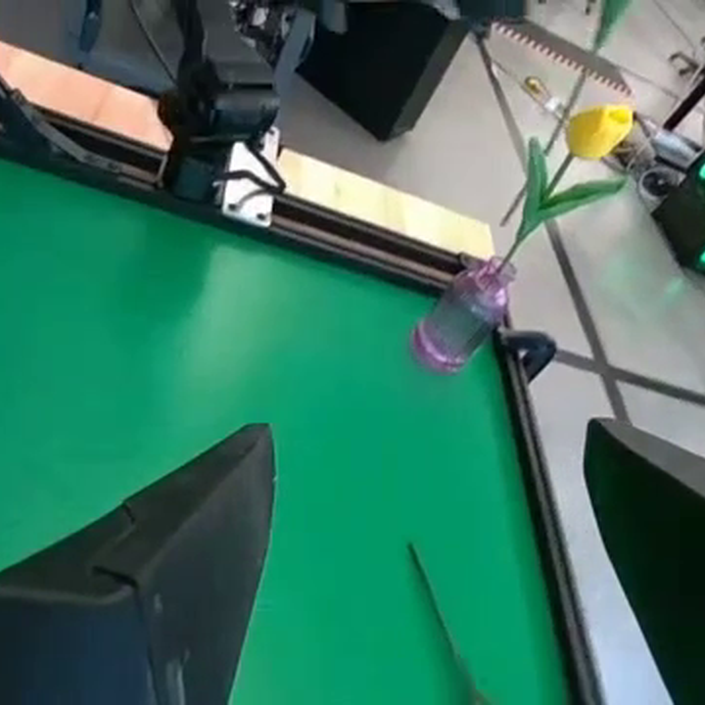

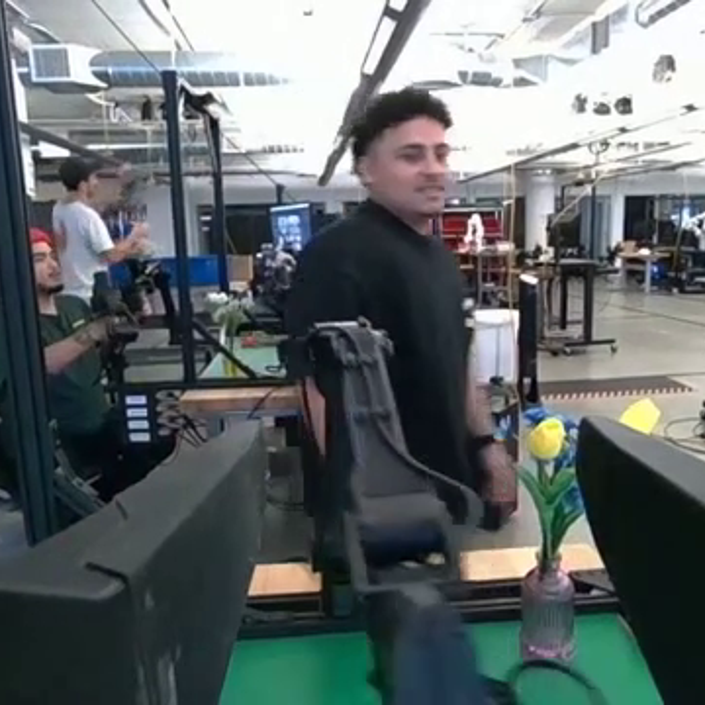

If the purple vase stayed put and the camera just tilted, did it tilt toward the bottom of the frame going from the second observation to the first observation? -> yes
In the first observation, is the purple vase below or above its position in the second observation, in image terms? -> above
